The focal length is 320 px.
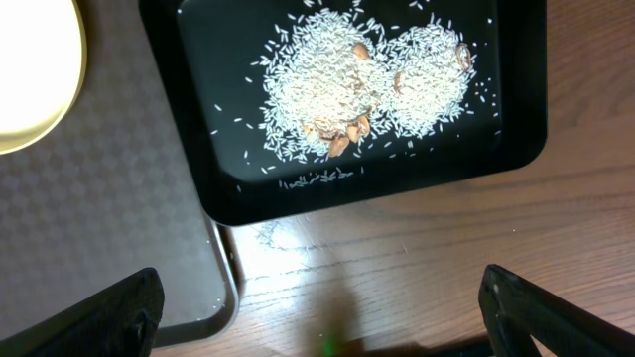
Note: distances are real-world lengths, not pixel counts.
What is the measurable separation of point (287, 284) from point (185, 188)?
0.437 feet

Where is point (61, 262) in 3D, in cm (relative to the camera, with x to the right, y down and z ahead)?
(-23.7, 8.0, 29.8)

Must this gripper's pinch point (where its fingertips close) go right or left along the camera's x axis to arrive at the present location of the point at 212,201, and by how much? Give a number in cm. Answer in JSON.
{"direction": "left", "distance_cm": 8.3}

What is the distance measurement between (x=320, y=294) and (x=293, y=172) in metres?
0.129

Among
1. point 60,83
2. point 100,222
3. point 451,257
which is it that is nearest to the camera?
point 60,83

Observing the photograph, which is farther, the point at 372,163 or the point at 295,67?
the point at 372,163

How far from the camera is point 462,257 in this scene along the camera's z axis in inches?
12.49

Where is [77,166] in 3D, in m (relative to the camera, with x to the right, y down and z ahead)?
(-0.203, -0.009, 0.274)

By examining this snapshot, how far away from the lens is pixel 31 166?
0.272 meters

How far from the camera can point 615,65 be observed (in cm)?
27.3

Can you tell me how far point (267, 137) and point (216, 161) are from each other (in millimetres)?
48

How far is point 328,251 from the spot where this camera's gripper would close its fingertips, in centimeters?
21.8

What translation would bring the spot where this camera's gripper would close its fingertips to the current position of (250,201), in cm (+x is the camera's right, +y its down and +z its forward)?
(-5.6, -1.3, 18.9)

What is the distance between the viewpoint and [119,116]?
0.868 ft

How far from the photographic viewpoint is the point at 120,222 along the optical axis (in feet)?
0.950

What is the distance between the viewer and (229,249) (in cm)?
30.4

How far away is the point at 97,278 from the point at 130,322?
0.277 m

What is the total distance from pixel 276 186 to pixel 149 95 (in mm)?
128

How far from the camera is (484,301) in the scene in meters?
0.090

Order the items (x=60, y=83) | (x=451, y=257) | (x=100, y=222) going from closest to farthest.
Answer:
1. (x=60, y=83)
2. (x=100, y=222)
3. (x=451, y=257)

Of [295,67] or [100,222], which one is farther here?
[100,222]

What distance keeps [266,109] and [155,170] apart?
110 millimetres

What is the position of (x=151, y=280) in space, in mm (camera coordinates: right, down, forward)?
(-47, 30, 93)

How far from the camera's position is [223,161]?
0.913ft

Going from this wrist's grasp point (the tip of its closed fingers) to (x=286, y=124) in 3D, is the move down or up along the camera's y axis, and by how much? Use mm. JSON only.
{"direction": "up", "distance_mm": 79}

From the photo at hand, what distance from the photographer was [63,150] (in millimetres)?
270
